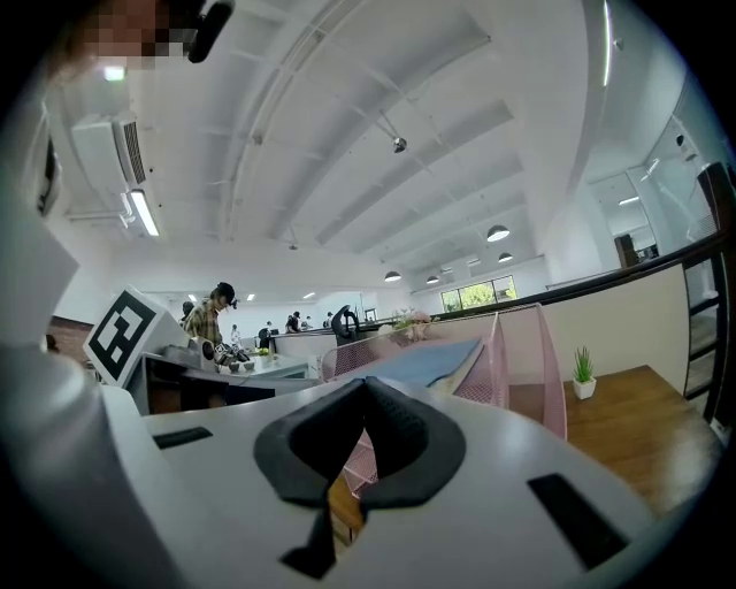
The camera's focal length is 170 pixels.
1. How far does the spot at 262,242 lie from the point of view of this shot? Answer in feet.
13 ft
2. How far does the spot at 435,166 lie from the point of view of this shot? Answer in feet.
9 ft
3. How far does the spot at 263,273 lie from the point of view of this shot? Answer in feet.
14 ft
4. How far does the spot at 411,255 lie from the point of view of this shot? Answer in feet.
19 ft
